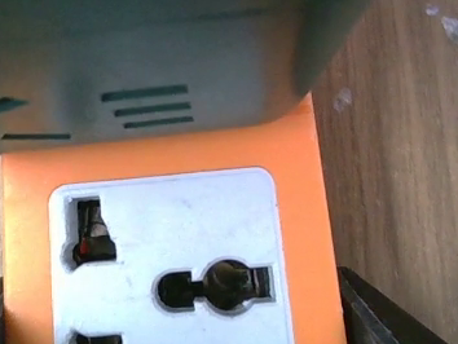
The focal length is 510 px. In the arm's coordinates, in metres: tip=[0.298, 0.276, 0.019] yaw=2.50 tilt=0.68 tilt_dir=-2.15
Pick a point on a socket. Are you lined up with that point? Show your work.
Socket: at (189, 305)
Going straight down, the gripper lands at: (180, 297)
Offset right in the picture ≈ 0.003 m
Offset up in the picture ≈ 0.001 m
Picture right, in the arm's axes = (cos(yaw), sin(yaw)) = (cos(2.50), sin(2.50)) = (-0.801, 0.598)
Picture up, in the arm's axes = (-sin(yaw), cos(yaw)) = (-0.598, -0.801)
Move = offset right · picture right + offset up · picture up = 0.003 · (-0.801, 0.598) + 0.001 · (-0.598, -0.801) = (-0.003, 0.001) m
New position = tip + move = (0.298, 0.276) + (-0.003, 0.001) = (0.295, 0.277) m
Length of the move = √((-0.003)² + 0.001²) = 0.003 m
Lined up (within 0.02 m)? 0.003 < 0.02, so yes
